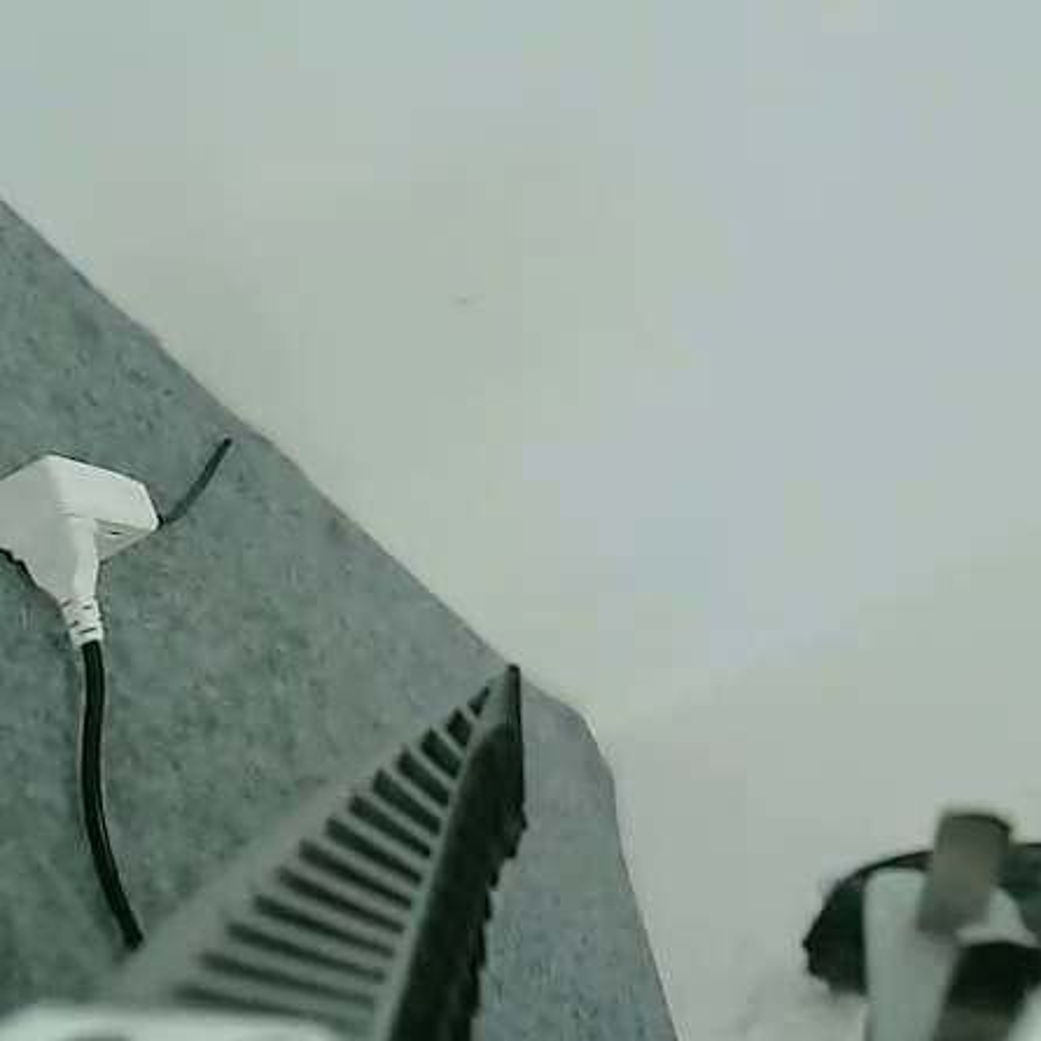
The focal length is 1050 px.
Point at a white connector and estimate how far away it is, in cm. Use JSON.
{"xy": [61, 512], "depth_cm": 32.0}
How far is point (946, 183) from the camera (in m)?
0.530
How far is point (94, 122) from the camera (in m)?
0.408
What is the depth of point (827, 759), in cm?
74.5
